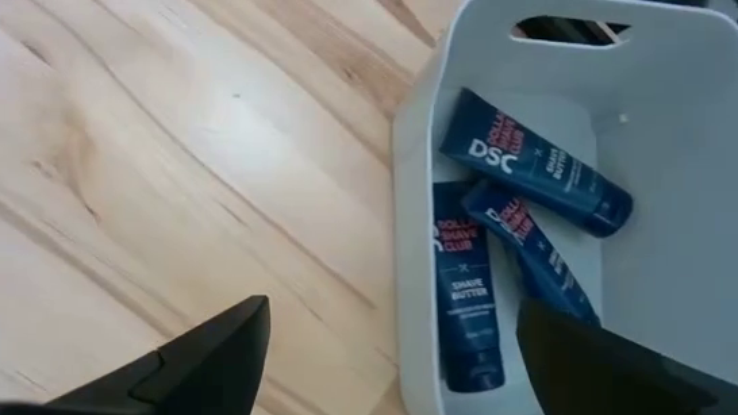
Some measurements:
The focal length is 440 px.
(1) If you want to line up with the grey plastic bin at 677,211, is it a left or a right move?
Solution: right
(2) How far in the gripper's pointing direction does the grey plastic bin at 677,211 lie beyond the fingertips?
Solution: 10.5 centimeters
